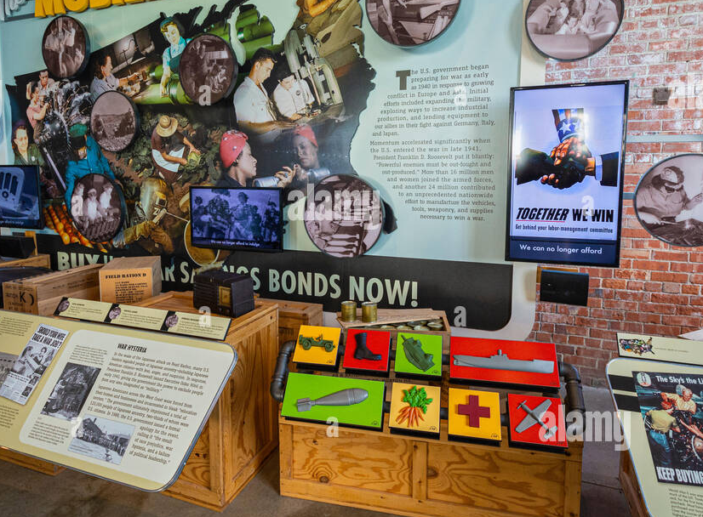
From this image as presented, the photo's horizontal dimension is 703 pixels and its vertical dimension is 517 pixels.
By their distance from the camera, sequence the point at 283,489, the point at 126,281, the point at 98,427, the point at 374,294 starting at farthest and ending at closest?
the point at 374,294, the point at 126,281, the point at 283,489, the point at 98,427

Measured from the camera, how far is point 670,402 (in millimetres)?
1836

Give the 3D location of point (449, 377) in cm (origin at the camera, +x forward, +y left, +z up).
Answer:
(220, -44, -54)

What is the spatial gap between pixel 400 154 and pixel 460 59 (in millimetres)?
669

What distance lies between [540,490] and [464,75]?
228 centimetres

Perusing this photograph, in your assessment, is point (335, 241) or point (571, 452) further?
point (335, 241)

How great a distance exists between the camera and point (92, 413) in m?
1.88

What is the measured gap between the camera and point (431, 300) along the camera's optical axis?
10.5 feet

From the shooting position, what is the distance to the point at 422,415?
6.93ft

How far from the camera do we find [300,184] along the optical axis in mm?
3360

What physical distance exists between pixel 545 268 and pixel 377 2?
2013 millimetres

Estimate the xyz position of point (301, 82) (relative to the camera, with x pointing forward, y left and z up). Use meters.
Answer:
(3.25, 0.35, 1.21)

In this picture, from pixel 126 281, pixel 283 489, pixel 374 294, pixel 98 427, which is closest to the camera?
pixel 98 427

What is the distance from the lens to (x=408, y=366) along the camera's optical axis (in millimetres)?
2225

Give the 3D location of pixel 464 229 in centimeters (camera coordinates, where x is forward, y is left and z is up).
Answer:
(307, -71, 19)

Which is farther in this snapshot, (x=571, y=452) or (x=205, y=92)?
(x=205, y=92)

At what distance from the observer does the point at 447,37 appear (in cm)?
292

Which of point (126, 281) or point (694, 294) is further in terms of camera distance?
point (694, 294)

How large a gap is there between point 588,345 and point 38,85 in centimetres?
512

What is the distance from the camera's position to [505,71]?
2859 millimetres

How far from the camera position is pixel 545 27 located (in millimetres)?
2734

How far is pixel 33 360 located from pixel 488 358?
2.05 meters

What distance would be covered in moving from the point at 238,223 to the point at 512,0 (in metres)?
2.29
